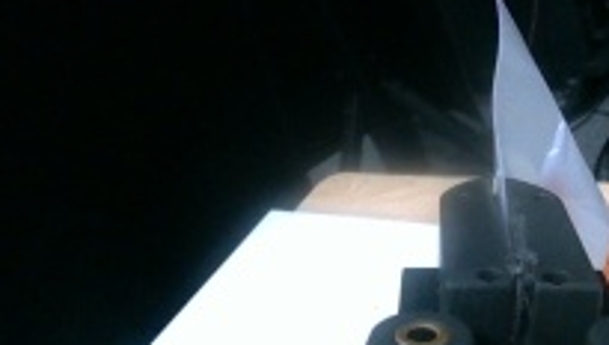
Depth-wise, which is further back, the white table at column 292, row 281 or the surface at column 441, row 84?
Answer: the surface at column 441, row 84
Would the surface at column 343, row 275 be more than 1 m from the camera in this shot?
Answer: no
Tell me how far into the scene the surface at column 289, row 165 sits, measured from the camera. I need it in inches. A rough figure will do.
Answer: 56 in
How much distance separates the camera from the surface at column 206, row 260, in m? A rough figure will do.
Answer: 1.25 m
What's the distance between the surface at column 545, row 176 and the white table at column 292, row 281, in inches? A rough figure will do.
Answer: 16 in
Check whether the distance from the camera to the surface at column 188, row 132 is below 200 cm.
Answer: yes
